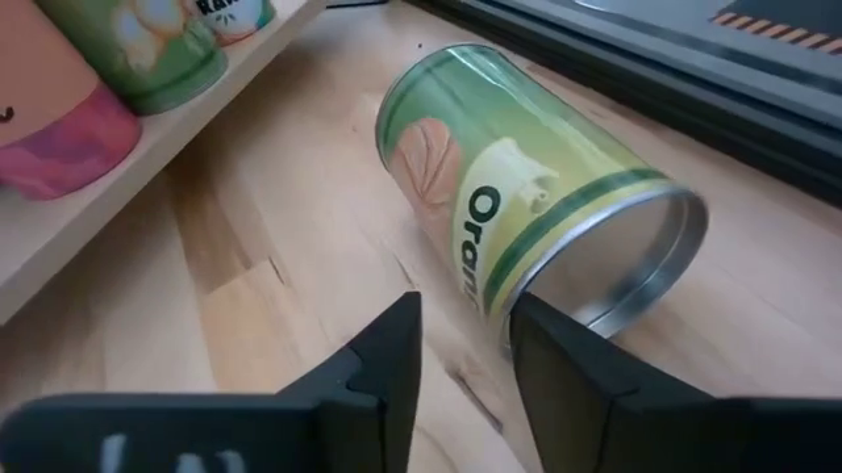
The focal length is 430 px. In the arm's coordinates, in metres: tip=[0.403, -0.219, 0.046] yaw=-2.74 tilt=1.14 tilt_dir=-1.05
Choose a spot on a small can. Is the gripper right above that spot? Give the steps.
Small can: at (238, 28)
Where the gripper would land: (491, 387)
Gap right in the picture ~ -0.125 m
Gap up in the picture ~ 0.210 m
Picture right, in the arm's axes = (cos(yaw), sin(yaw)) = (cos(-2.74), sin(-2.74)) = (-0.920, -0.391)
Picture up, in the arm's axes = (-sin(yaw), cos(yaw)) = (0.391, -0.920)
Move = gap right * picture right + gap up * picture up = -0.125 * (-0.920, -0.391) + 0.210 * (0.391, -0.920) = (0.197, -0.144) m
New position = tip + move = (0.403, -0.219) + (0.197, -0.144) = (0.600, -0.363) m
Distance to move = sqrt(0.197**2 + (-0.144)**2) = 0.244 m
Lined up (within 0.02 m)? 0.244 >= 0.02, so no
